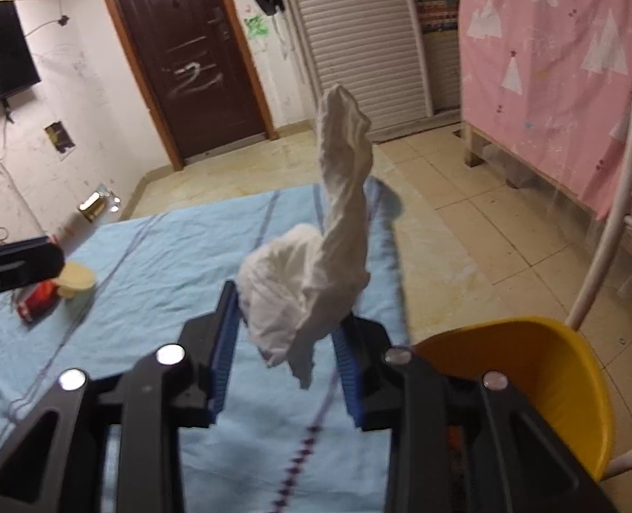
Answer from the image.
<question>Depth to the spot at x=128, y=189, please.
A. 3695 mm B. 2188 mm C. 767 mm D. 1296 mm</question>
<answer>B</answer>
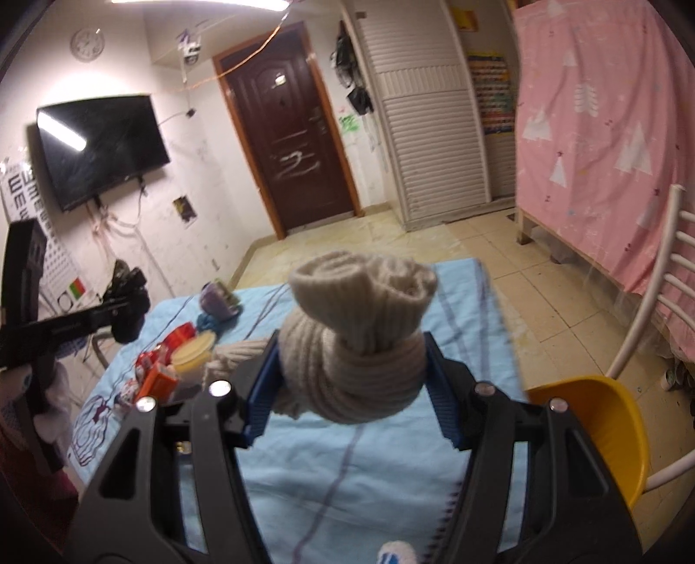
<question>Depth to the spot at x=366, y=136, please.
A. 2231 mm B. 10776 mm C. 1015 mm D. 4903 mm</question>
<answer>A</answer>
